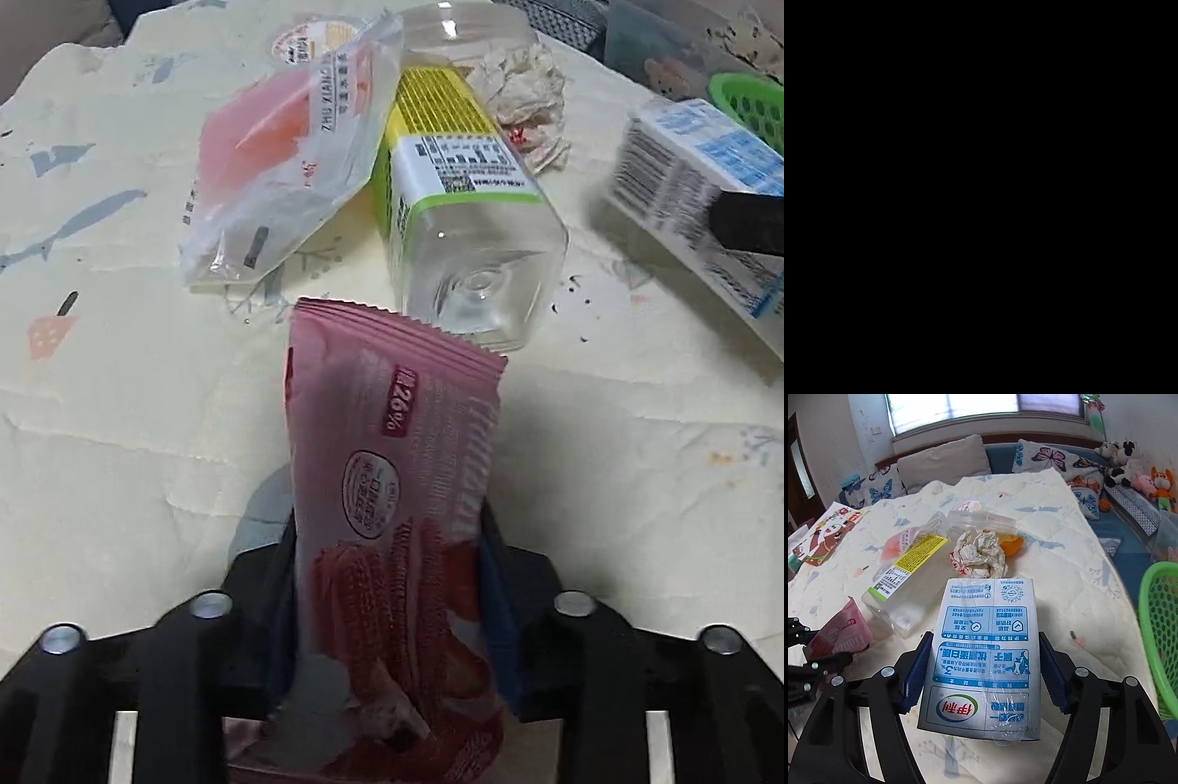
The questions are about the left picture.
The pink snack wrapper at (396, 506) appears at a camera distance of 4 in.
The range from the camera to pixel (577, 44) is 32 in.
The camera sees the yellow-green label at (456, 191) at a depth of 5 in.
Judging by eye, pixel (706, 607) is 5 in from the camera.
The photo places pixel (737, 197) at a depth of 5 in.
Between pixel (293, 353) and pixel (234, 688), the one that lies farther from the camera is pixel (293, 353).
